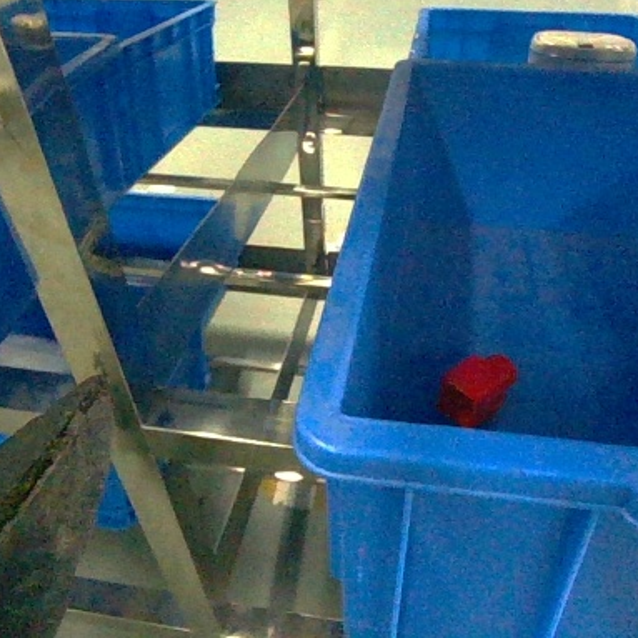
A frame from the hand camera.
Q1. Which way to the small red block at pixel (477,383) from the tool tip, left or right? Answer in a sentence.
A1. The small red block at pixel (477,383) lies to the gripper's right.

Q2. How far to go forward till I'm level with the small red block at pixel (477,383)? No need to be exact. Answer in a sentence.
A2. The forward distance from the fingertips along the gripper's pointing direction to the small red block at pixel (477,383) is 27cm.

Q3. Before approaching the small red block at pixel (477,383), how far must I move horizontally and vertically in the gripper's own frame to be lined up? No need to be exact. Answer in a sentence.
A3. In the gripper's frame, pointing the fingers straight at the small red block at pixel (477,383) calls for a shift of 9cm right and 24cm down.

